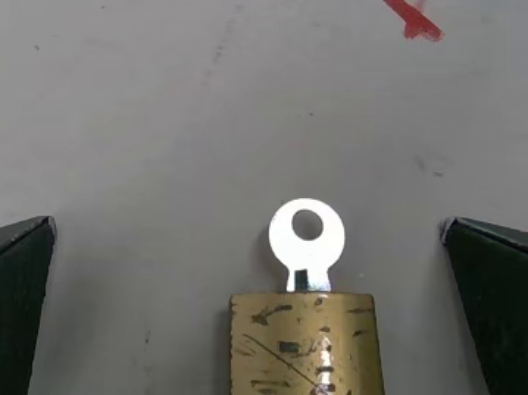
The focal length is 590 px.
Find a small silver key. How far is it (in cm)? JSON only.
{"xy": [305, 241], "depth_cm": 9.7}
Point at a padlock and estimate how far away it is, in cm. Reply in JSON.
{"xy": [308, 367], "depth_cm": 8.4}
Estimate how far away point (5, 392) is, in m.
0.078
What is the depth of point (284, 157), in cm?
11.0
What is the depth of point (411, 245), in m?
0.103
